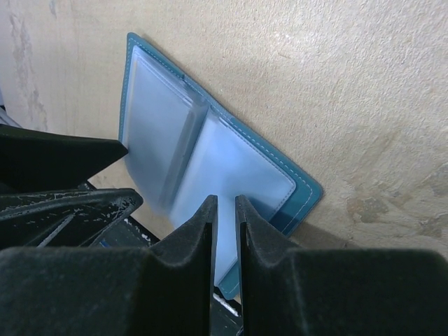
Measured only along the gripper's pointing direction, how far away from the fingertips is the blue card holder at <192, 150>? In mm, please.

About 35 millimeters, forward only.

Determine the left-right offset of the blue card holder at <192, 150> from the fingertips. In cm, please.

For the blue card holder at <192, 150>: 2.1 centimeters to the left.

